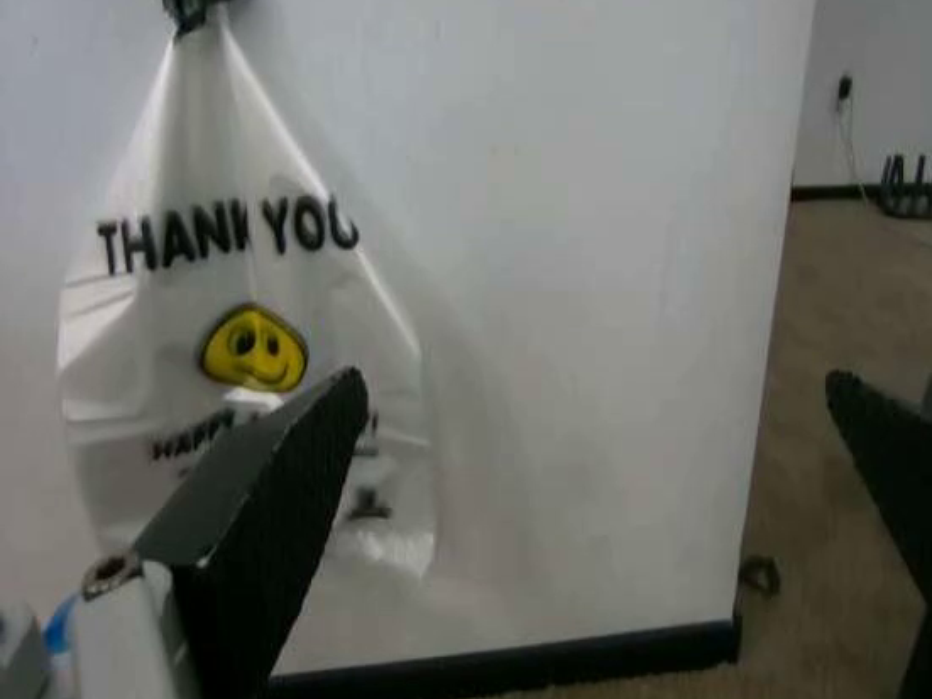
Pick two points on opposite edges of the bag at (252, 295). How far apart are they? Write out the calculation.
Actual size ≈ 26.6 cm
Edge pixels: (62, 304), (388, 290)
Apparent size = sqrt((388 - 62)^2 + (304 - 290)^2) = 326 px
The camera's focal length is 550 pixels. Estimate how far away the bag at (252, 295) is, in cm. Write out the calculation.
Depth = focal length * actual size / apparent size = 550 * 26.6 / 326 = 44.9 cm
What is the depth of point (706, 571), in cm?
66.1
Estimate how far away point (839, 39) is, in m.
2.52
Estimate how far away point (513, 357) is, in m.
0.54
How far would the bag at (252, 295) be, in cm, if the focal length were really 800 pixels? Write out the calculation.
Depth = focal length * actual size / apparent size = 800 * 26.6 / 326 = 65.3 cm
